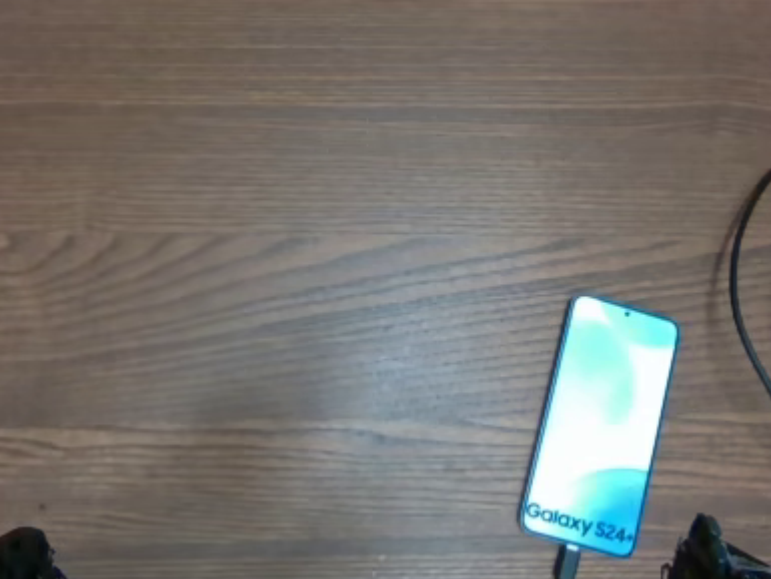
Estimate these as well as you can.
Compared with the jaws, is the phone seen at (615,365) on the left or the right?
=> right
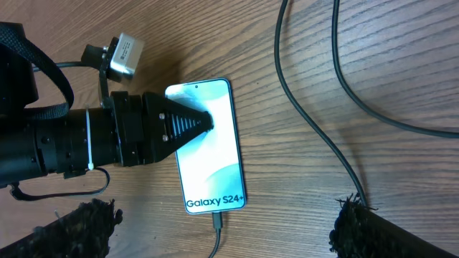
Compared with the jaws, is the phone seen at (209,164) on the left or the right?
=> left
